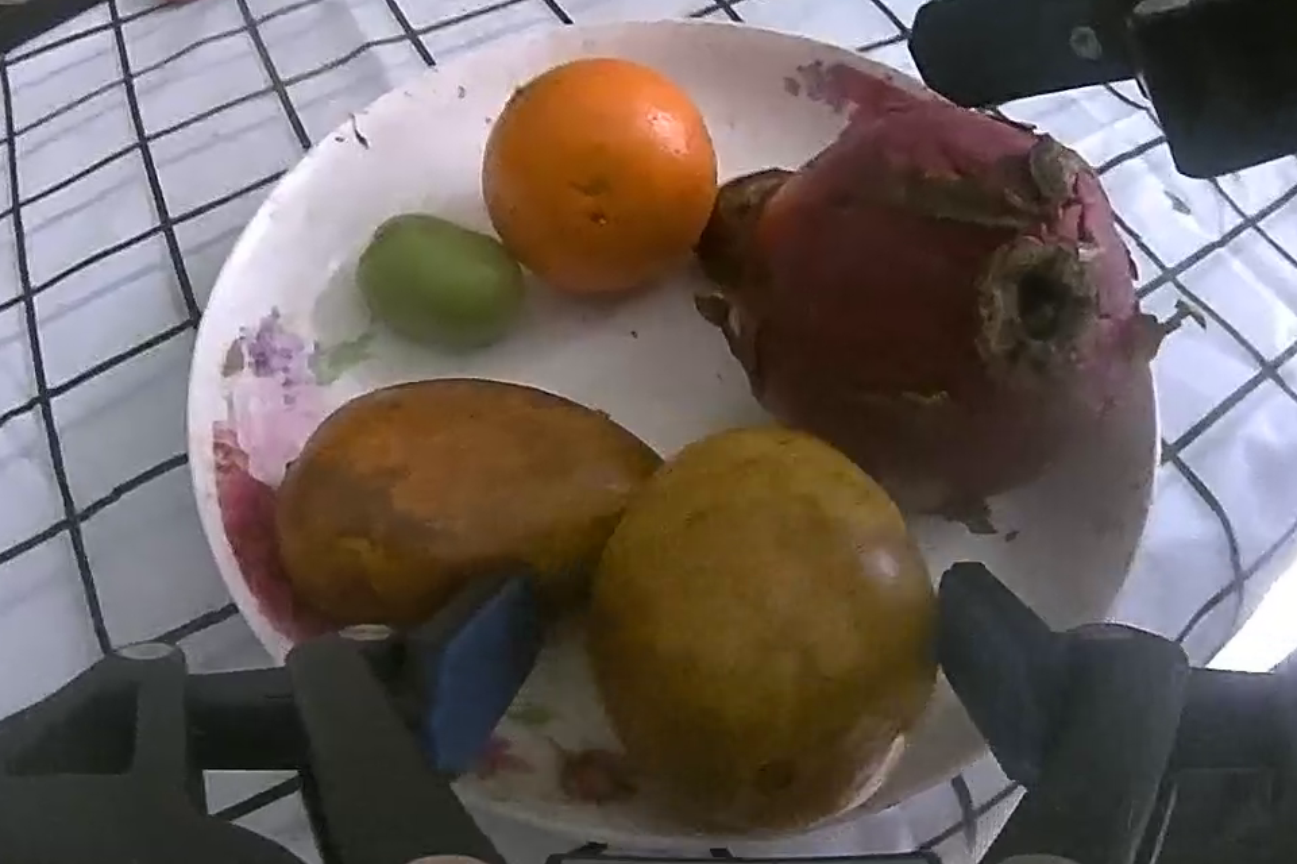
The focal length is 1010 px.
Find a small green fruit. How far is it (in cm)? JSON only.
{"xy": [440, 281], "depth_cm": 20.9}
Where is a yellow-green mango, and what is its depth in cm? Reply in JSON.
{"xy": [763, 620], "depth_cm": 12.1}
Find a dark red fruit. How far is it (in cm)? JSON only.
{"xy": [937, 317], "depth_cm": 16.1}
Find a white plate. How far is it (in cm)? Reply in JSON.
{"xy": [304, 208], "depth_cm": 21.5}
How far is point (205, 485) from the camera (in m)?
0.168
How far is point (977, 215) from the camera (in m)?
0.161
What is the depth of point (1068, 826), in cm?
6.6
